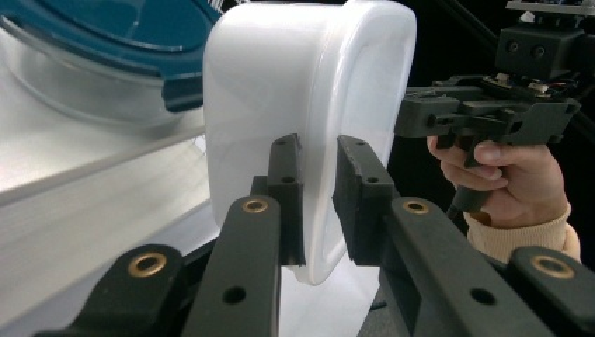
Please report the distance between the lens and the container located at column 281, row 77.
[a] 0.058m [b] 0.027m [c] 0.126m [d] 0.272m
[c] 0.126m
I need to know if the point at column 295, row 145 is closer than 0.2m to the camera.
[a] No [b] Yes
[b] Yes
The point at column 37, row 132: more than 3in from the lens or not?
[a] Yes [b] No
[a] Yes
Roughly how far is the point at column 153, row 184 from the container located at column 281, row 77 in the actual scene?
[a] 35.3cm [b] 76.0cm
[a] 35.3cm
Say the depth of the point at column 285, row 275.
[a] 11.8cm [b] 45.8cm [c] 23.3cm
[b] 45.8cm
